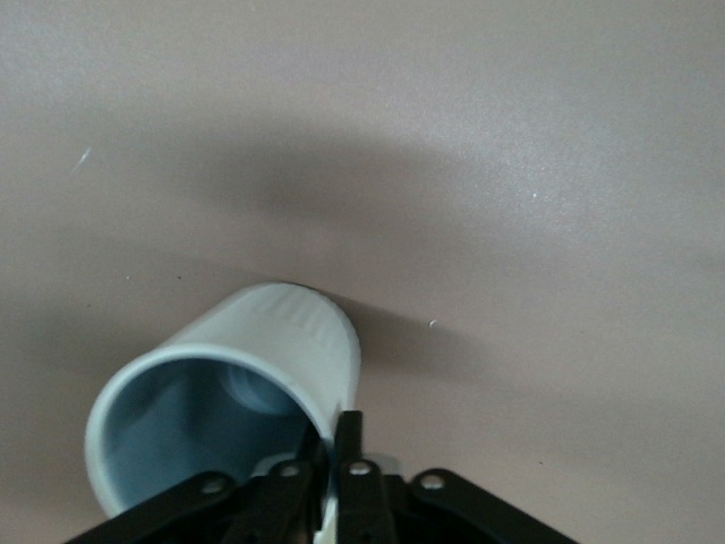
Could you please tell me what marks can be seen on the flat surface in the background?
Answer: It has a few small pale and dark specks, including a short whitish streak toward the upper left.
How far into the scene is pixel column 385, row 283, counting from the camera? Roughly is fine.
Answer: 21cm
Which is at a greater distance from the camera, pixel column 458, row 253 or the cup @ column 266, row 351?
Answer: pixel column 458, row 253
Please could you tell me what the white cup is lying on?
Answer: A plain greyish-beige surface
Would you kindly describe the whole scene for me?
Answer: A white cylindrical cup lies on its side on a plain greyish-beige surface, with its open end facing the camera. Black gripper jaws with visible screws reach in from the bottom edge and meet the cup's rim. Soft shadows fall across the otherwise mostly bare surface.
